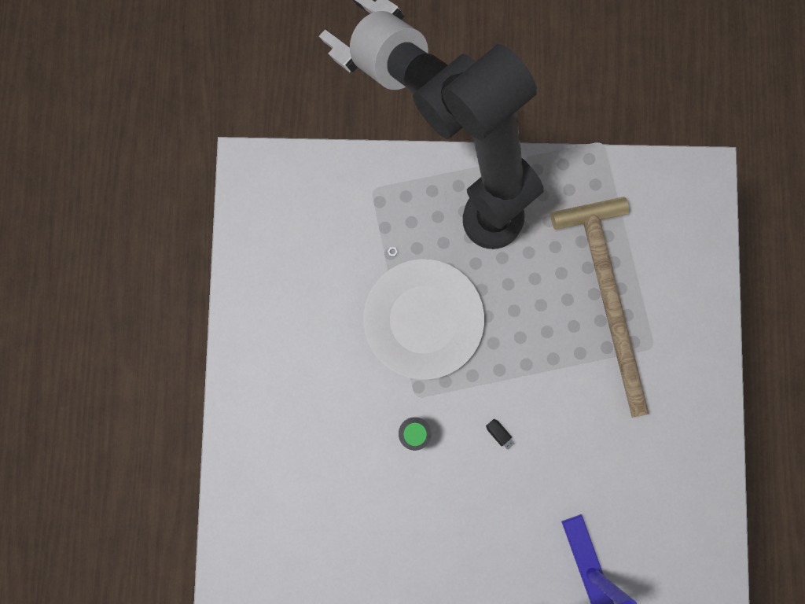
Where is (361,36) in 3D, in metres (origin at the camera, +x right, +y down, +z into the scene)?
(-0.052, -0.333, 1.089)

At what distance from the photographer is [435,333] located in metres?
1.27

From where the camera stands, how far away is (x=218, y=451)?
1.25m

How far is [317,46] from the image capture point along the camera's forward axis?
214.9cm

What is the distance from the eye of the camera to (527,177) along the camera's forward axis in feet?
3.58

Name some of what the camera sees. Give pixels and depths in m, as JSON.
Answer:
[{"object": "plate", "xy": [424, 319], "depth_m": 1.268}, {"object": "bottle", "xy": [414, 433], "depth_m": 1.142}]

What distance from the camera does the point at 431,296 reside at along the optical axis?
1.27 metres

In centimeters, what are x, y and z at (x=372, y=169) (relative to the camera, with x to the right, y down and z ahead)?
(-4.6, -19.9, 130.4)

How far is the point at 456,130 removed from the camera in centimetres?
101.0

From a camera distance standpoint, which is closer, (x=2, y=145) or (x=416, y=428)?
(x=416, y=428)

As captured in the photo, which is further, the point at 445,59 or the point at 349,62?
the point at 445,59

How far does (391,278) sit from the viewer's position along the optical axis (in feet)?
4.15

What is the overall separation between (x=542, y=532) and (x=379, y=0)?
2.514ft

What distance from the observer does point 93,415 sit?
203.4 cm

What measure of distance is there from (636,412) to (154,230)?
4.295 feet

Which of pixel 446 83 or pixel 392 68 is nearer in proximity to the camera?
pixel 446 83

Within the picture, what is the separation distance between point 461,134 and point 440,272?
0.93 meters

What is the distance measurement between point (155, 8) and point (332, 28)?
0.45m
